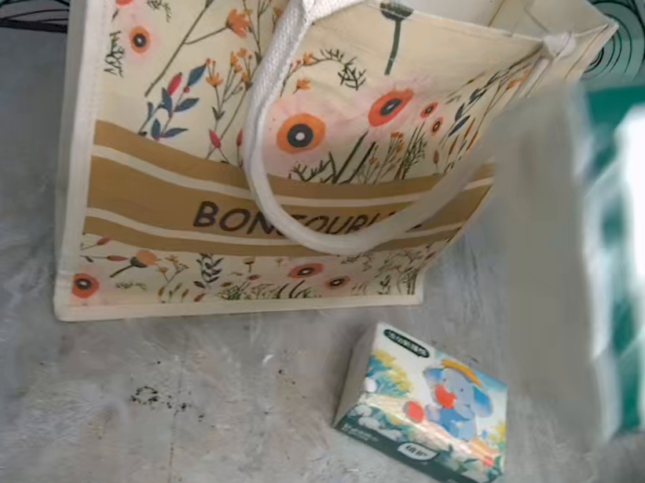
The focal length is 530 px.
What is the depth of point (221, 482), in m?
0.398
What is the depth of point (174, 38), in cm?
26.0
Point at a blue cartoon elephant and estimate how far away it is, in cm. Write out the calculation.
Pixel: (463, 402)
Endpoints: (424, 377), (482, 416)
Span in pixels = √((482 − 424)² + (416 − 377)²) = 70 px
Real span ≈ 6.1 cm
Depth = focal length × real span ÷ span in pixels = 530 × 6.1 ÷ 70 = 46.2 cm
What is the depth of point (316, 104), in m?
0.296
